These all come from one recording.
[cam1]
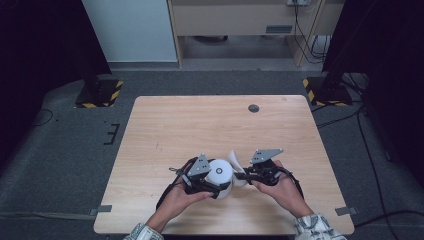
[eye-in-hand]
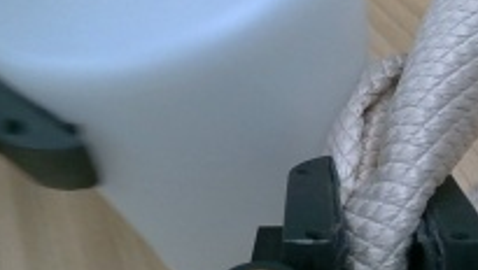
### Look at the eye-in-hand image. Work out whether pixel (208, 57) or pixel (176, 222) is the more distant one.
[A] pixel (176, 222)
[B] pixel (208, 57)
[A]

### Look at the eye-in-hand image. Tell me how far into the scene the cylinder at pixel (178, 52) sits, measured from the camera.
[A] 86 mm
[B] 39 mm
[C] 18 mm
[A]

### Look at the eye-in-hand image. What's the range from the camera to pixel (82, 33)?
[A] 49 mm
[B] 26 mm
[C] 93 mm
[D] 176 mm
[C]

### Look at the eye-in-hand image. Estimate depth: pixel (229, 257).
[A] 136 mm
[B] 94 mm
[A]

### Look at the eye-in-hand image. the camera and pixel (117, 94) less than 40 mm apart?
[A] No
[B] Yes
[A]

